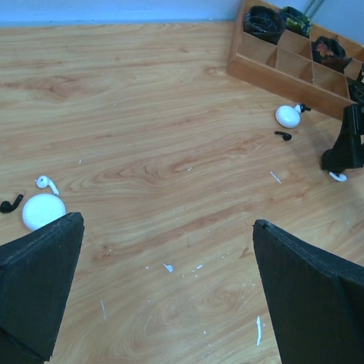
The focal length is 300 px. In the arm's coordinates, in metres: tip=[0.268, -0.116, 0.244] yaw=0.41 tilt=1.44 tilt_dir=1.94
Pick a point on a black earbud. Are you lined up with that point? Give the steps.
Black earbud: pixel (8, 205)
Spot straight below the gripper: (115, 304)
Gap right in the image ≈ -0.141 m
Gap up in the image ≈ 0.098 m
Image right, in the arm's axes = (cos(yaw), sin(yaw)) = (cos(0.41), sin(0.41)) = (0.917, 0.399)
Image up, in the arm's axes = (-sin(yaw), cos(yaw)) = (-0.399, 0.917)
Move = gap right × image right + gap up × image up = -0.141 × (0.917, 0.399) + 0.098 × (-0.399, 0.917) = (-0.168, 0.034) m
Target = tip + move = (0.268, -0.116) + (-0.168, 0.034) = (0.100, -0.082) m
Length of the move = √((-0.168)² + 0.034²) = 0.171 m
Lined up (within 0.02 m)? 0.171 ≥ 0.02, so no
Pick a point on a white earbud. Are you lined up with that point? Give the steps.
White earbud: pixel (47, 183)
Spot straight below the gripper: (115, 304)
Gap right in the image ≈ -0.105 m
Gap up in the image ≈ 0.137 m
Image right, in the arm's axes = (cos(yaw), sin(yaw)) = (cos(0.41), sin(0.41)) = (0.917, 0.399)
Image up, in the arm's axes = (-sin(yaw), cos(yaw)) = (-0.399, 0.917)
Move = gap right × image right + gap up × image up = -0.105 × (0.917, 0.399) + 0.137 × (-0.399, 0.917) = (-0.151, 0.084) m
Target = tip + move = (0.268, -0.116) + (-0.151, 0.084) = (0.117, -0.032) m
Length of the move = √((-0.151)² + 0.084²) = 0.173 m
Lined up (within 0.02 m)? 0.173 ≥ 0.02, so no
